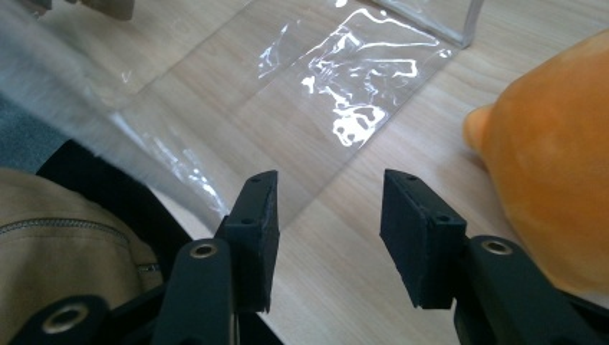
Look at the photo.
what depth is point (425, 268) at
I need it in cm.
7.4 centimetres

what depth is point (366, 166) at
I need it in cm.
22.8 centimetres

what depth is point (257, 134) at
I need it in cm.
25.4 centimetres

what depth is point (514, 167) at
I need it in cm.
15.1 centimetres

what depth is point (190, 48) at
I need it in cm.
30.7 centimetres

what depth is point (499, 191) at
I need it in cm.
16.9 centimetres

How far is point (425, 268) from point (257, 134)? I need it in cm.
19.9 centimetres

